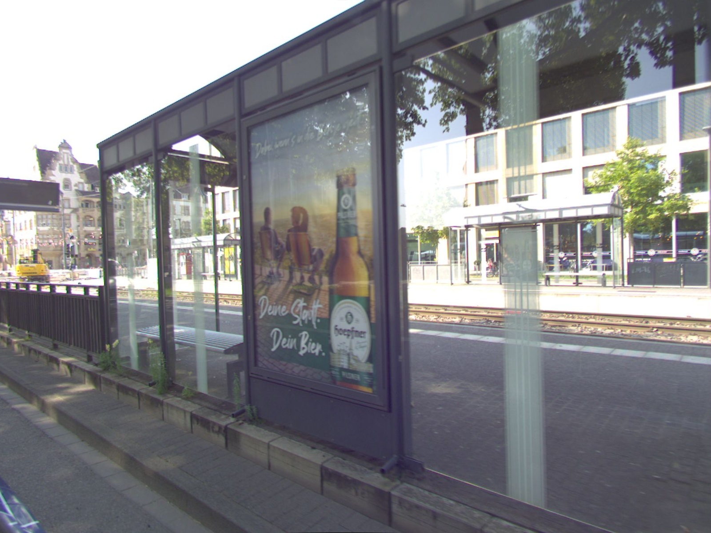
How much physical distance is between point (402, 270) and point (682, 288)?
1394cm

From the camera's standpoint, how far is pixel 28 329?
7.15m

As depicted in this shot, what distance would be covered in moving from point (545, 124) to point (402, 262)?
895 millimetres

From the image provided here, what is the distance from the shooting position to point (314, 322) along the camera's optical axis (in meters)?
7.66

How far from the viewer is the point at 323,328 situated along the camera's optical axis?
23.0 feet

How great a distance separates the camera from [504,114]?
77.4 inches

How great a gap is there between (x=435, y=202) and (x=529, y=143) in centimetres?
47

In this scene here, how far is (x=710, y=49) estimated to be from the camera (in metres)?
1.49

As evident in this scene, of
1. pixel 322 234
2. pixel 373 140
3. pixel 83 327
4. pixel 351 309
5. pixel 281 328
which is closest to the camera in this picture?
pixel 373 140

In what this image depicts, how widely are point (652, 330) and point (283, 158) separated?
855cm

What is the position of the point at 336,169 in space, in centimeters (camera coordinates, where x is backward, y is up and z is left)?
(-268, 57, 11)

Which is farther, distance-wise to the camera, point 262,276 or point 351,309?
point 351,309

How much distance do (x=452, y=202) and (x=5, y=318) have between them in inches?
375

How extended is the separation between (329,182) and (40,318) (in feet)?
20.6

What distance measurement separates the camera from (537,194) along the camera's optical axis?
1938 millimetres

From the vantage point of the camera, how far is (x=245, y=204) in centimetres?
320

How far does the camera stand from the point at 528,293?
197 centimetres

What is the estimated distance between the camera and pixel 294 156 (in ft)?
9.42

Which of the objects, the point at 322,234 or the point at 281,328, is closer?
the point at 322,234

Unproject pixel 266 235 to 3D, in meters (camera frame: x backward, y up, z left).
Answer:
(-3.07, 0.21, 0.62)

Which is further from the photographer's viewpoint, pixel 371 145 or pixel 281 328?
pixel 281 328

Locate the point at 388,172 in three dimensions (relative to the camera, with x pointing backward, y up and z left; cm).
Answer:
(-241, 50, -18)

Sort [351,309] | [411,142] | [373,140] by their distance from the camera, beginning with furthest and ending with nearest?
[351,309] → [373,140] → [411,142]
